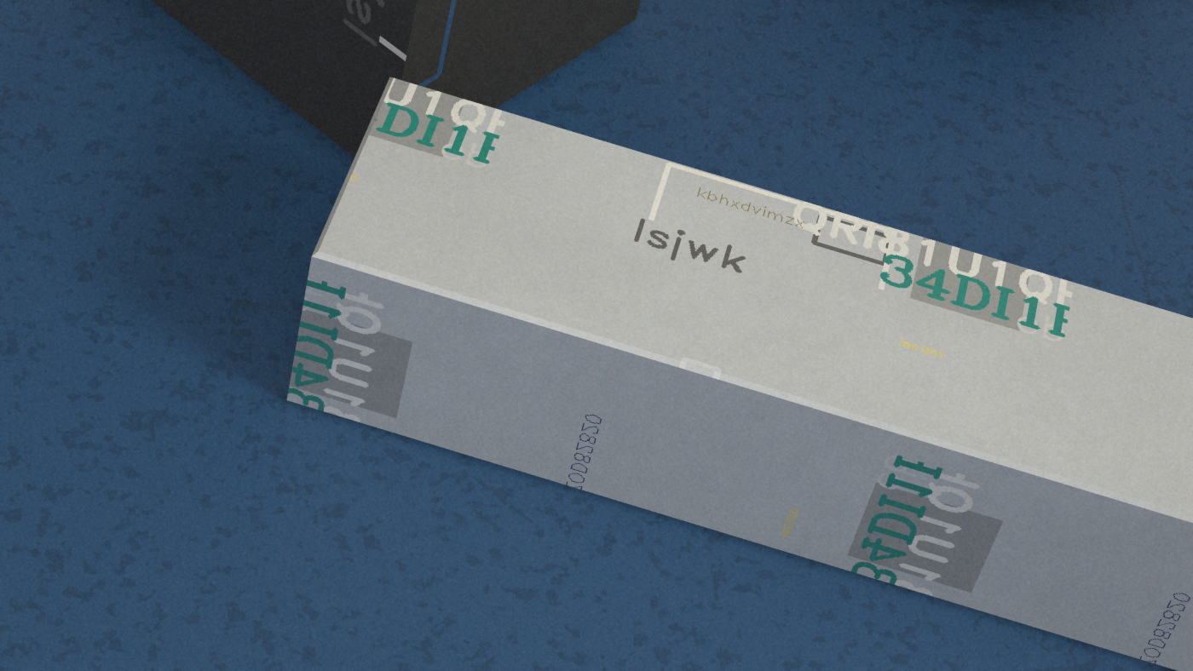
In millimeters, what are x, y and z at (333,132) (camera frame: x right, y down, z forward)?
(-49, -38, 561)

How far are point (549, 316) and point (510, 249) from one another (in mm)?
16

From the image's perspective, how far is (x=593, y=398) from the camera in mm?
500

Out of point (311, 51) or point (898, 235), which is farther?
point (311, 51)

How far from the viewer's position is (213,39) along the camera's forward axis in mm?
572

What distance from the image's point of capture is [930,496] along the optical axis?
0.498m

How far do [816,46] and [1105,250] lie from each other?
0.073 meters

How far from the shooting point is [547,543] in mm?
507

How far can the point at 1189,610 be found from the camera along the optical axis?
0.502 m

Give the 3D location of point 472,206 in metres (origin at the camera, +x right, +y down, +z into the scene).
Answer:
(-0.021, -0.022, 0.505)

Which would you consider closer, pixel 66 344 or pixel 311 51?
pixel 66 344

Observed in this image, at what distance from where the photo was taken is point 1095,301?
51.8 cm

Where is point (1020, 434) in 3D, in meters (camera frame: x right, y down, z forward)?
(0.069, 0.016, 0.493)

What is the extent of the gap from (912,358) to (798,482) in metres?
0.028

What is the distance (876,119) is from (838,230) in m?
0.084

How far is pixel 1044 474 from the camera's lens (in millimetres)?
489

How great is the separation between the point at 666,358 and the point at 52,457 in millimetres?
103

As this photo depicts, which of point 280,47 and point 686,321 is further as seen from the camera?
point 280,47

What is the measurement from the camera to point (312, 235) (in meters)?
0.546

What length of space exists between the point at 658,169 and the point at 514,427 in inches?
2.03

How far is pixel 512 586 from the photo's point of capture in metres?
0.500
